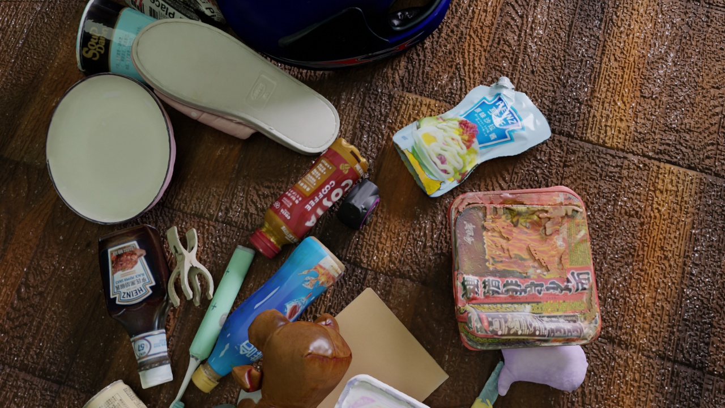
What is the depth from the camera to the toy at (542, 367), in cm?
61.9
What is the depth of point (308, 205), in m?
0.634
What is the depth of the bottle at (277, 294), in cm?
62.8
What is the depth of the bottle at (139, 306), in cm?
64.5
